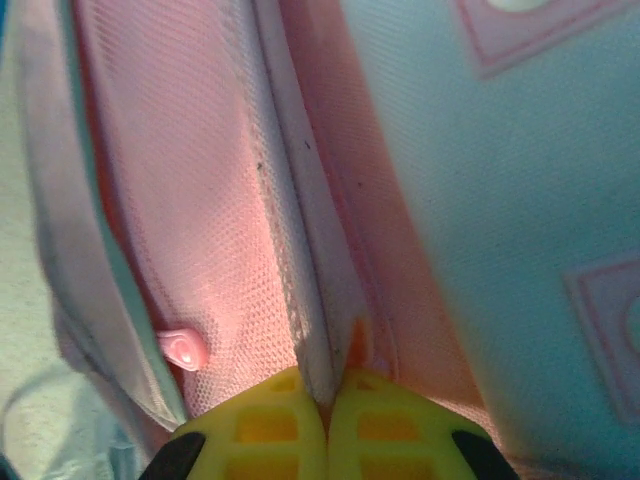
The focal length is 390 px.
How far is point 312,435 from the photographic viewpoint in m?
0.062

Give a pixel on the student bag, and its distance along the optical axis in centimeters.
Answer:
[200,181], 10.9 centimeters

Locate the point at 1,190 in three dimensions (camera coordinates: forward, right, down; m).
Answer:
(0.416, -0.344, -0.058)

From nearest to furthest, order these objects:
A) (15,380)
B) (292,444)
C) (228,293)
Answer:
(292,444) → (228,293) → (15,380)

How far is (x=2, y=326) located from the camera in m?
0.414

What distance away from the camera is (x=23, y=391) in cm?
38.8

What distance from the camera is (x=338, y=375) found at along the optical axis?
0.082 meters

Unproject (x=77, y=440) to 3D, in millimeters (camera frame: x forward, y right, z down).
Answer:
(337, -213, 171)

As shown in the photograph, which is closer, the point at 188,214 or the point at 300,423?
the point at 300,423

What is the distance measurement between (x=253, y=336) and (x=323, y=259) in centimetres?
3.4

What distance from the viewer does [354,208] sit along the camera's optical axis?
0.098 meters

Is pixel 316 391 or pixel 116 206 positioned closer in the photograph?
pixel 316 391

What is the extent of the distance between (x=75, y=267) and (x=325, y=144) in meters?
0.127

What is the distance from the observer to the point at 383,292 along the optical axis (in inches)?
3.92

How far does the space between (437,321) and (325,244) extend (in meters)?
0.034

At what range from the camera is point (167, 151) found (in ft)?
0.384

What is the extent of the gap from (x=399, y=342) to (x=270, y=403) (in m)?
0.040

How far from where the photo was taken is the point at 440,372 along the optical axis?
0.096 metres
